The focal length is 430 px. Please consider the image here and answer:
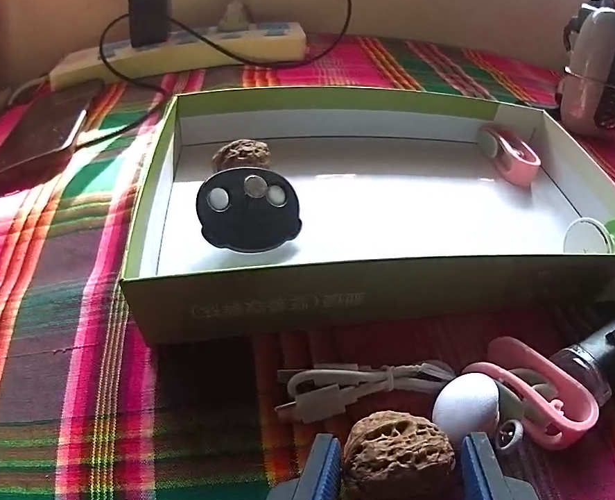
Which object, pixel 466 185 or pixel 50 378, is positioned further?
pixel 466 185

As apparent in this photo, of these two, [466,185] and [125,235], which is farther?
[466,185]

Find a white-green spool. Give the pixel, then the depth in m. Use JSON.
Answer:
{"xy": [604, 237], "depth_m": 0.161}

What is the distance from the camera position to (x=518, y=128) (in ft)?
0.872

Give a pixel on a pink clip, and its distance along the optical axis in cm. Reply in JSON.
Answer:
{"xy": [511, 153], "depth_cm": 23.6}

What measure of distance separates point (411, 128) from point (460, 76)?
205mm

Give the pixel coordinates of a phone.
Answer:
[36,143]

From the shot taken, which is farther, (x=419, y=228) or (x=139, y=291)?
(x=419, y=228)

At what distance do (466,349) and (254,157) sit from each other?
13.1cm

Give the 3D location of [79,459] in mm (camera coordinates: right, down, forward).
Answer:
(-82, 64, 118)

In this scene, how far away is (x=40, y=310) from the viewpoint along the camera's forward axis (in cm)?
16.4

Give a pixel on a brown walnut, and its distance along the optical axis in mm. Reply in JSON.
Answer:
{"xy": [400, 469], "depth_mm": 94}

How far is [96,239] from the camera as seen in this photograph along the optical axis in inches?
7.75

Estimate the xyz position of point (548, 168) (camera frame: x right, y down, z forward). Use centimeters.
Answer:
(15.9, -6.2, 25.5)

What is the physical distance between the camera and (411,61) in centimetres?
42.8

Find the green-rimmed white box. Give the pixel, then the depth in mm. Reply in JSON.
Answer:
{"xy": [331, 303], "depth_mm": 150}

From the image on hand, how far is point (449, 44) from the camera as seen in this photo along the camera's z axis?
0.510 m

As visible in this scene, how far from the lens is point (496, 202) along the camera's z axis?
0.741 feet

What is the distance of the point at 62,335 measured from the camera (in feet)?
0.509

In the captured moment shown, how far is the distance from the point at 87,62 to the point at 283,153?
0.270 m

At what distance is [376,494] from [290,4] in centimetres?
51.3

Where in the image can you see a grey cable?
(351, 389)

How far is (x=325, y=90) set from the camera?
0.792 feet
